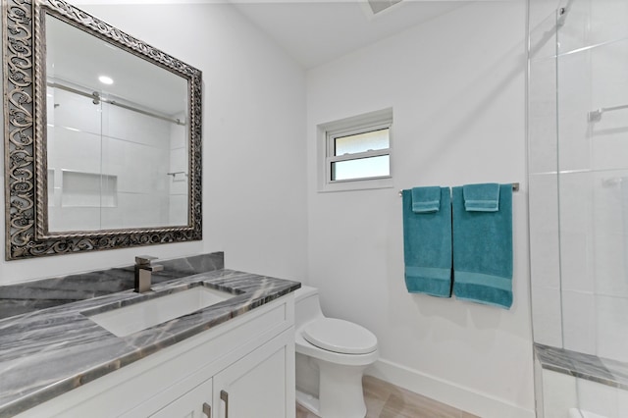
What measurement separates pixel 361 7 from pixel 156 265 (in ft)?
5.84

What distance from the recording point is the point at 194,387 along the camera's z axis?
0.74 meters

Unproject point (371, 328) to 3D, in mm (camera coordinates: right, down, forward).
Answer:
(422, 877, 1884)

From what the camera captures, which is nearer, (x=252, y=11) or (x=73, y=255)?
(x=73, y=255)

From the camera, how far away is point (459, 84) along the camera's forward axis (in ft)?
5.18

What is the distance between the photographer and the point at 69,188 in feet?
3.10

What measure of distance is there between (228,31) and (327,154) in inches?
44.3

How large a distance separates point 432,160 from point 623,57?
0.85 metres

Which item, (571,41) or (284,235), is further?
(284,235)

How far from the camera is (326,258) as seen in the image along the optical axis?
210 centimetres

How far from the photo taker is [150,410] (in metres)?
0.63

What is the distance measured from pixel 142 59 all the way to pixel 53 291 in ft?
3.28

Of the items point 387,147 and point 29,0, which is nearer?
point 29,0

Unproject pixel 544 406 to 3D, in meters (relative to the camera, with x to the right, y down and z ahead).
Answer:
(1.08, 0.93, 1.21)

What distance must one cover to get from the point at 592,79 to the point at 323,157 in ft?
5.22

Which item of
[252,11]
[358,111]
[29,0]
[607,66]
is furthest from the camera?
[358,111]

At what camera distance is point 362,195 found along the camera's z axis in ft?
6.34

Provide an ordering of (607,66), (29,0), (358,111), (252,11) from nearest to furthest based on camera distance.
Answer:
(29,0) → (607,66) → (252,11) → (358,111)

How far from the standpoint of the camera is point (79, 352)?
1.93 feet

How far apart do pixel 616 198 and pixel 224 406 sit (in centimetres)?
170

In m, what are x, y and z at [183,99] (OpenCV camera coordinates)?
(-0.66, -0.56, 1.30)

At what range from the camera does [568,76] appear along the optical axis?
4.07 ft

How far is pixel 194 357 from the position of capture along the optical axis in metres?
0.75
